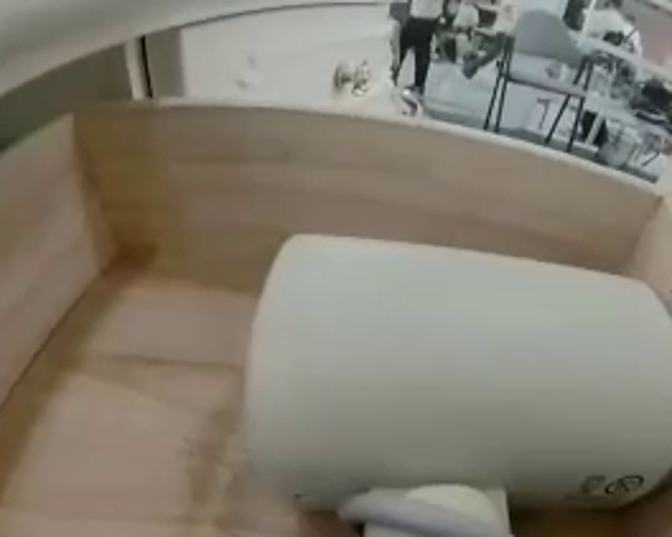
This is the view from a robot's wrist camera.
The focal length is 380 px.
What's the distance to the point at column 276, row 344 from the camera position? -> 0.088 metres
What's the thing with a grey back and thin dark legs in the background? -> A chair
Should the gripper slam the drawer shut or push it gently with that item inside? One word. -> Gently
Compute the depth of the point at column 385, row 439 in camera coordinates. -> 0.082 metres
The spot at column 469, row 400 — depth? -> 0.076 metres
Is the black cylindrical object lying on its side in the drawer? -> The cylindrical object in the drawer is white, not black.
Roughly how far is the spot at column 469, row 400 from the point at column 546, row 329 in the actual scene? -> 0.024 metres
